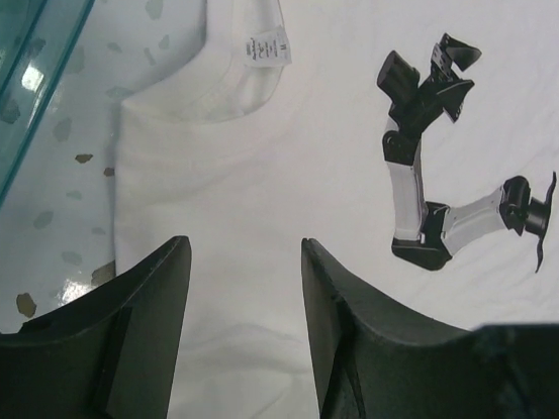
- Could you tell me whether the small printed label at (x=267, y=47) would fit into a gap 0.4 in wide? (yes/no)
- No
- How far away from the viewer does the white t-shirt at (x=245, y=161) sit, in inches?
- Around 10.3 in.
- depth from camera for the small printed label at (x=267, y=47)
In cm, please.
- Depth: 26.6 cm.
